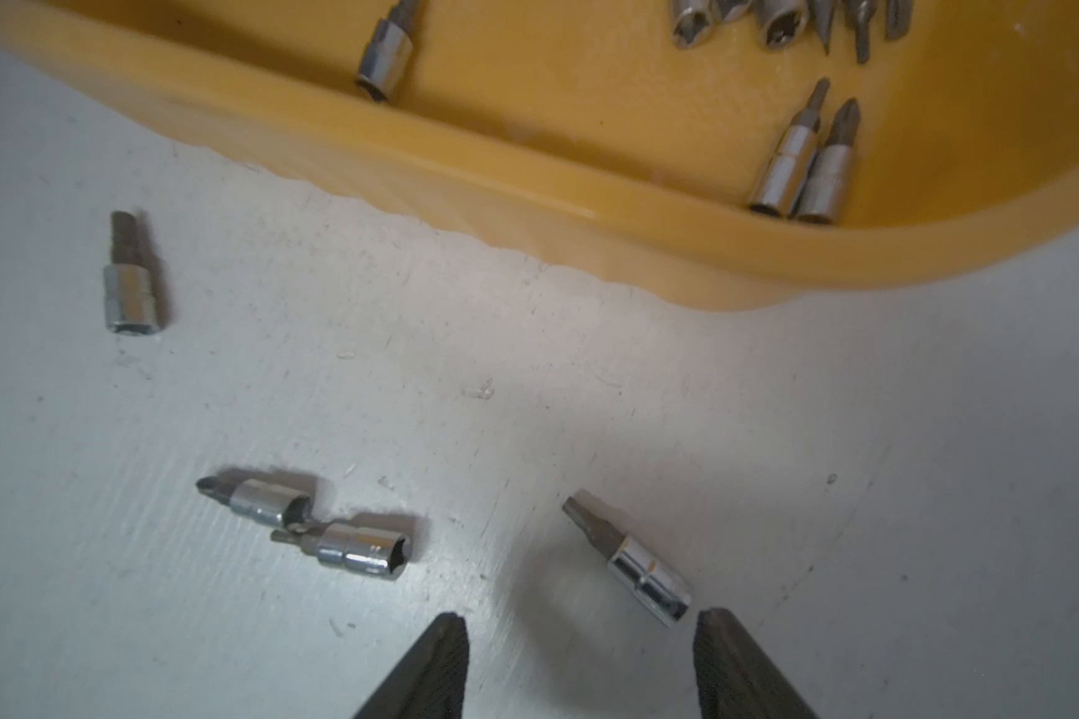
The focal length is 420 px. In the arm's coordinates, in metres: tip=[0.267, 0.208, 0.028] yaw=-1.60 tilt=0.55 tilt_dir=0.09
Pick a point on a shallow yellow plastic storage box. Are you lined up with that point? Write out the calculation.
Shallow yellow plastic storage box: pixel (569, 140)
Spot straight below the gripper: (564, 593)
Offset right in the image ≈ 0.002 m
Offset up in the image ≈ 0.115 m
Image right, in the arm's axes = (cos(yaw), sin(yaw)) = (cos(-1.60), sin(-1.60)) = (-0.029, -1.000)
Image up, in the arm's axes = (-sin(yaw), cos(yaw)) = (1.000, -0.029)
Move = offset right × image right + offset up × image up = 0.002 × (-0.029, -1.000) + 0.115 × (1.000, -0.029) = (0.115, -0.005) m
New position = tip + move = (0.267, 0.208) + (0.115, -0.005) = (0.382, 0.203) m
Length of the move = √(0.115² + (-0.005)²) = 0.115 m
Lined up (within 0.02 m)? 0.115 ≥ 0.02, so no
